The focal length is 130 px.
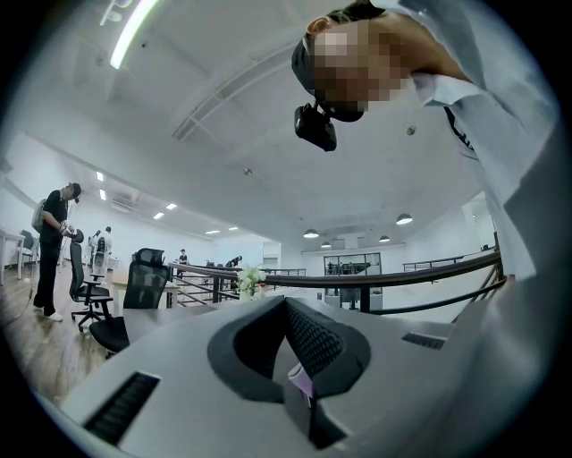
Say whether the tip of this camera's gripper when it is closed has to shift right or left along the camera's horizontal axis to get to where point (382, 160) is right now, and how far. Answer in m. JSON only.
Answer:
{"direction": "right", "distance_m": 2.388}

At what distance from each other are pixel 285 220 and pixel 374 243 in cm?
399.8

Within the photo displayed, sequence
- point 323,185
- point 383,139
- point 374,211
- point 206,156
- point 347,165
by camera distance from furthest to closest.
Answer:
point 374,211
point 323,185
point 347,165
point 206,156
point 383,139

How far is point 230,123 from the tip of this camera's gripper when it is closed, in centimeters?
298.8

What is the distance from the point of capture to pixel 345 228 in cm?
573.7

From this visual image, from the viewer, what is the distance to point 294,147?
8.814ft

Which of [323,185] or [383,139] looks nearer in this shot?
[383,139]

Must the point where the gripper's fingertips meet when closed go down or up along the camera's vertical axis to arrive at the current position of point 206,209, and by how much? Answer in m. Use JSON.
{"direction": "up", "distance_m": 0.486}

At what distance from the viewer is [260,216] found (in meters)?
4.393

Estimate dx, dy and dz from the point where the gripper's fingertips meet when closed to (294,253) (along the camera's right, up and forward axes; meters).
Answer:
(0.358, -1.038, 5.625)

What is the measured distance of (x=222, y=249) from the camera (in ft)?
18.440

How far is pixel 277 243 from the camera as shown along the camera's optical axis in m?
5.197

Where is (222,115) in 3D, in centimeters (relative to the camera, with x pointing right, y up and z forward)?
(-113.7, 200.7, 186.6)

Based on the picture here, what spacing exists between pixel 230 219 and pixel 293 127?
2.675 meters

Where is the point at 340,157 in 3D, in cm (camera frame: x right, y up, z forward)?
(128.5, 167.5, 288.1)

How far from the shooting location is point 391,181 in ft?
10.679

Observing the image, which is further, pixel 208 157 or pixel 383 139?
pixel 208 157

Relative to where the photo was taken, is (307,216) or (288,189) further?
(307,216)

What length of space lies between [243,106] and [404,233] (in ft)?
23.408

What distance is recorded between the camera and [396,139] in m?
2.090

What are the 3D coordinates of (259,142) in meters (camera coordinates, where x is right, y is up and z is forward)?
(-0.557, 1.814, 2.561)

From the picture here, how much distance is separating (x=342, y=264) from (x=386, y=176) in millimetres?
3755

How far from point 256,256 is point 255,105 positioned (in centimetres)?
467.2

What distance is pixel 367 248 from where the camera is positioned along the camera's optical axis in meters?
5.309

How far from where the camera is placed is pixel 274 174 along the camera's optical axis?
11.815 feet

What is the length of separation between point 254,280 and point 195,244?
6237 millimetres

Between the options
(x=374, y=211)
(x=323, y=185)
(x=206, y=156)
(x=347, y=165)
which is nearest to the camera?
(x=206, y=156)
